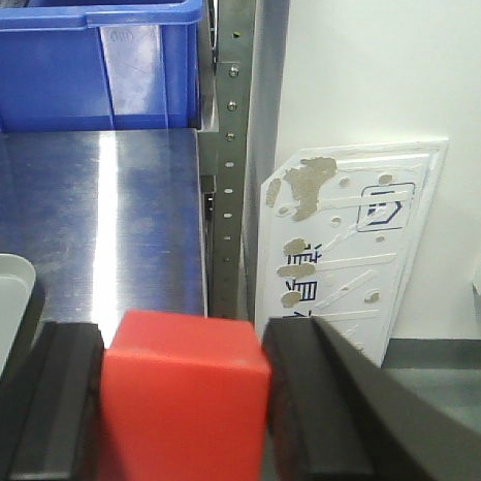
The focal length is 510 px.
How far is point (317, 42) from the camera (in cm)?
78.7
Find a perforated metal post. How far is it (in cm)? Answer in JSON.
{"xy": [229, 140], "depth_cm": 77.3}
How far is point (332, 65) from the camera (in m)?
0.805
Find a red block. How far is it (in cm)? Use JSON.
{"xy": [181, 399], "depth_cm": 9.8}
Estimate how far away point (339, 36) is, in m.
0.779
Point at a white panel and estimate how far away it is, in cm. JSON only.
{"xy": [348, 245], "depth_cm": 97.9}
